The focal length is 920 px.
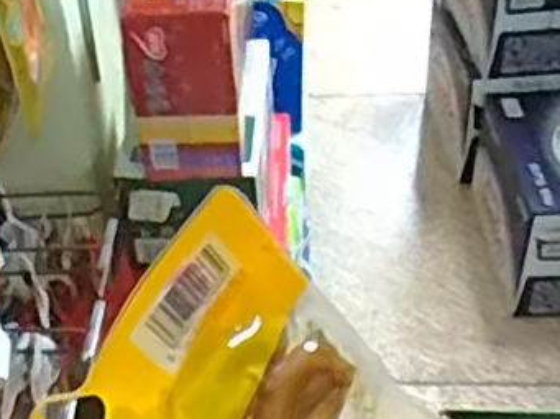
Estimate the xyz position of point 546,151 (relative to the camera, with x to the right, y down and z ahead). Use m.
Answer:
(0.502, -0.111, 1.807)

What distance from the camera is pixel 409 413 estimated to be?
1.116ft

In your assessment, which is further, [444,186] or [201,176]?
[444,186]

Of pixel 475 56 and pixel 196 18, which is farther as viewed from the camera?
pixel 475 56

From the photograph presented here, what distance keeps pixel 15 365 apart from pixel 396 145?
1.555 metres

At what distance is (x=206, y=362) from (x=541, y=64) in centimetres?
180.7

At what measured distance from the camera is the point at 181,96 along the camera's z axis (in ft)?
2.918

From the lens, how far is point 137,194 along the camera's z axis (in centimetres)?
98.7

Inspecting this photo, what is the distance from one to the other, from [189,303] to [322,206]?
1728mm

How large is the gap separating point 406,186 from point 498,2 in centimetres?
47.0

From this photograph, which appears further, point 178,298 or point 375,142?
point 375,142

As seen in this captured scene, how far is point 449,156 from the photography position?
7.309 ft

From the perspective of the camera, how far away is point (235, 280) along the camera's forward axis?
0.297 m

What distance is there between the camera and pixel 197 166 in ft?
3.170

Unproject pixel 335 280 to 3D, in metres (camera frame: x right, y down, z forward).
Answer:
(0.110, 0.140, 1.877)

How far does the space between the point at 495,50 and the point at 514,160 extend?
254 mm

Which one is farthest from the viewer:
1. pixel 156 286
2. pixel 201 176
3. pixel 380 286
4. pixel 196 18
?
pixel 380 286

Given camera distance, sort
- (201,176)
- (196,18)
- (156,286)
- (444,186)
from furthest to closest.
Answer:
(444,186)
(201,176)
(196,18)
(156,286)

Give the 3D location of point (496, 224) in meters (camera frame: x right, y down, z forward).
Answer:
(0.431, 0.027, 1.909)

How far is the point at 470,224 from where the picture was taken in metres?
2.041

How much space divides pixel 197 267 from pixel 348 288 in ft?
5.307

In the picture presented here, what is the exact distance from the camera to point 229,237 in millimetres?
287

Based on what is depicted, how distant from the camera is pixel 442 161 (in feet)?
7.330
